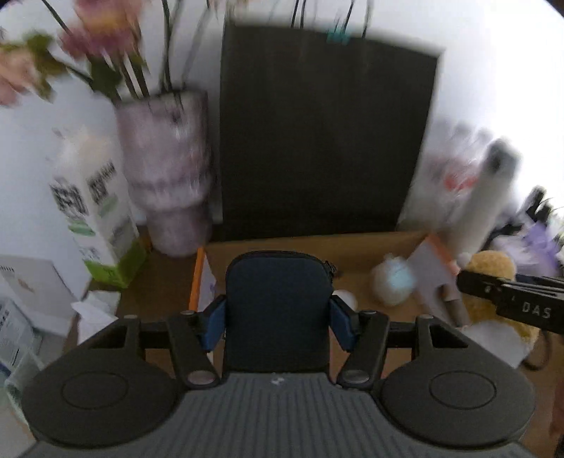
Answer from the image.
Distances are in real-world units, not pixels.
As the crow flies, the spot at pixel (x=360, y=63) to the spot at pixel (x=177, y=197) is 10.8 in.
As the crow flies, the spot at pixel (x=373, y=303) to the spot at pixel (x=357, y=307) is 1.0 in.
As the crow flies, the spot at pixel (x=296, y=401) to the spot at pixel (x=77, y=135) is 12.4 in.
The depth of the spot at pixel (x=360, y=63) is 9.3 in.
